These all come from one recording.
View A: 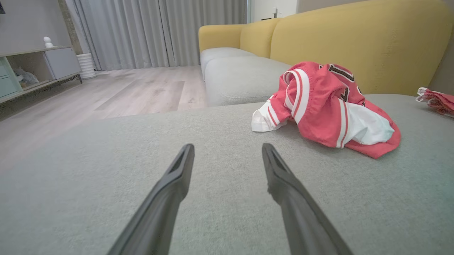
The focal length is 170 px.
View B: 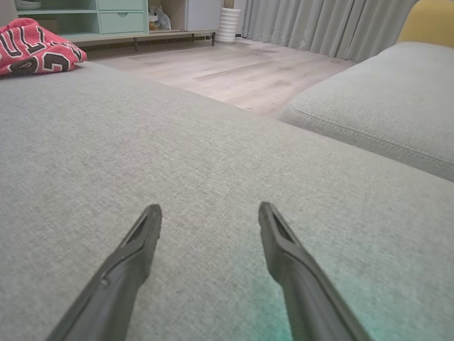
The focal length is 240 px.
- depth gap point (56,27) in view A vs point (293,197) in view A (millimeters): 2234
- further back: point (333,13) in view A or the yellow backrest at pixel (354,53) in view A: point (333,13) in view A
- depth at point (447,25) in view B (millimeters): 1955
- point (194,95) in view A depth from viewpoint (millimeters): 1739
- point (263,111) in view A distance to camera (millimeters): 316
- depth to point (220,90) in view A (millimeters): 715
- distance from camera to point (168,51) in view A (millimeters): 3296
